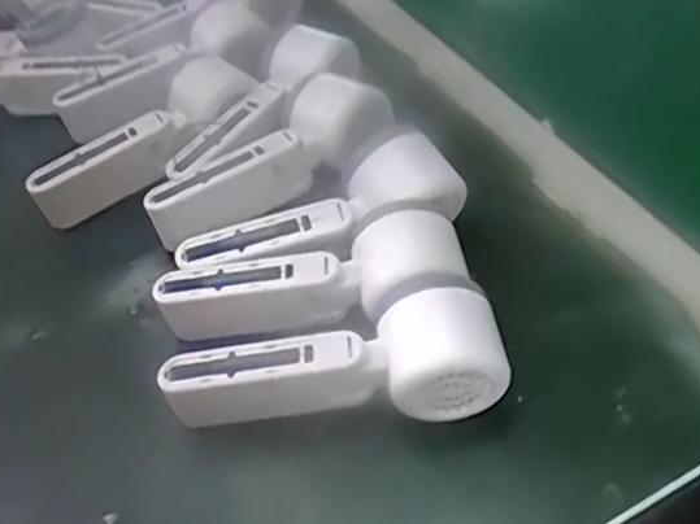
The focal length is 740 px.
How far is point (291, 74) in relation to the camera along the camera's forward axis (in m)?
0.505

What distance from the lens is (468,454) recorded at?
0.370 meters

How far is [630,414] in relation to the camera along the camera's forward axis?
371 millimetres

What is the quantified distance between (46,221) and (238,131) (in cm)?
14.2

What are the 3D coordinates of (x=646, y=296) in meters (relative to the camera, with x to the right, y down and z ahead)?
(0.158, 0.018, 0.405)

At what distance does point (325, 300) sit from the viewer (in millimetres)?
404

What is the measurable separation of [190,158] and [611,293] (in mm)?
262

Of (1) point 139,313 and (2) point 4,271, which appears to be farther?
(2) point 4,271

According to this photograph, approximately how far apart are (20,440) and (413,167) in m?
0.264

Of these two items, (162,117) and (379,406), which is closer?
(379,406)

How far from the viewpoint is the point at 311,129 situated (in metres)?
0.481

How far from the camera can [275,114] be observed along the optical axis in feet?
1.596

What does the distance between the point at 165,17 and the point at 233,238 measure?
0.830 feet

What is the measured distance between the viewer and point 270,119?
48.4 centimetres

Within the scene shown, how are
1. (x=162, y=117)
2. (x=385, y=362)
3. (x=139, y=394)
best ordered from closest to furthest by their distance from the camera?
(x=385, y=362) → (x=139, y=394) → (x=162, y=117)

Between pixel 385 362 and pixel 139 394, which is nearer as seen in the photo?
pixel 385 362

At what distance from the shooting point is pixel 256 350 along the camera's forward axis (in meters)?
0.371

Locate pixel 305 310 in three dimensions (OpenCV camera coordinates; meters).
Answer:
(-0.024, 0.027, 0.406)

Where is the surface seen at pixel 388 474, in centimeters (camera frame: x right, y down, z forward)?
(1.9, 10.6, 37.2)

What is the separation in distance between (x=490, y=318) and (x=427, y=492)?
90 millimetres

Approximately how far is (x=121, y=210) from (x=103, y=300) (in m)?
0.094

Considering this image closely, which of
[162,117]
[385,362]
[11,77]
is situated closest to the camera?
[385,362]

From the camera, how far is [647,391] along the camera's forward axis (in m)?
0.376
